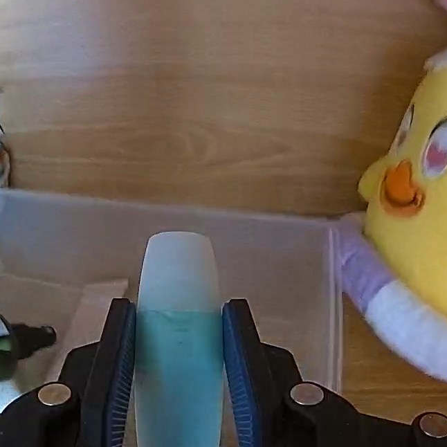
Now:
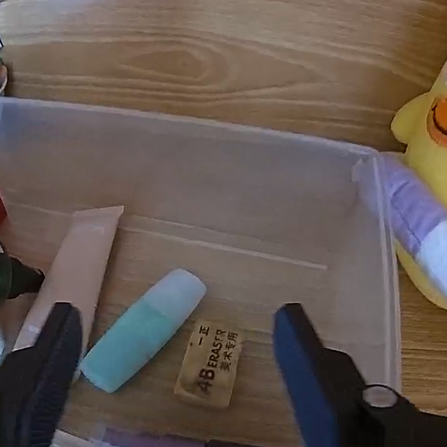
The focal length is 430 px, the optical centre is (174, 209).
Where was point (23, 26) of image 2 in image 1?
[21, 115]
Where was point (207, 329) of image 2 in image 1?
hidden
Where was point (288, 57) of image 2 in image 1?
[259, 133]
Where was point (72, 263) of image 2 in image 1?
[76, 332]
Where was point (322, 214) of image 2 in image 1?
[291, 278]
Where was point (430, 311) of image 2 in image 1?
[388, 358]
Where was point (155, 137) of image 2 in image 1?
[141, 222]
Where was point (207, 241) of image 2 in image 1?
hidden
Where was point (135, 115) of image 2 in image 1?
[123, 205]
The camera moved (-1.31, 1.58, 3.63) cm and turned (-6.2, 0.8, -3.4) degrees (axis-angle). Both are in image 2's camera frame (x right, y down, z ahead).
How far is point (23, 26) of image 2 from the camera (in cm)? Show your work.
In image 1: (21, 115)
Lens distortion: too large to triangulate
Depth by eye ~ 29.4 cm
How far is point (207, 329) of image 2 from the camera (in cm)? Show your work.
In image 1: hidden, so can't triangulate
Depth by eye ~ 19.1 cm
